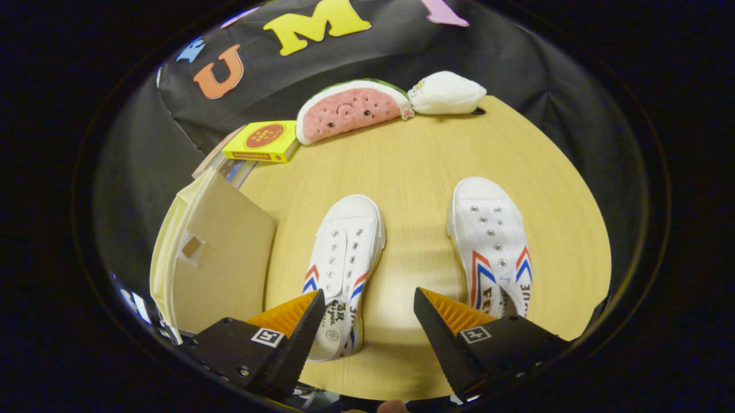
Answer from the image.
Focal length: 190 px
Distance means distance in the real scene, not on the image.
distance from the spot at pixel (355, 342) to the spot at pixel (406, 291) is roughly 9.1 cm
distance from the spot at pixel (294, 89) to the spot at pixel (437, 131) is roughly 58.2 cm
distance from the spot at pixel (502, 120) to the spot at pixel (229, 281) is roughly 65.0 cm
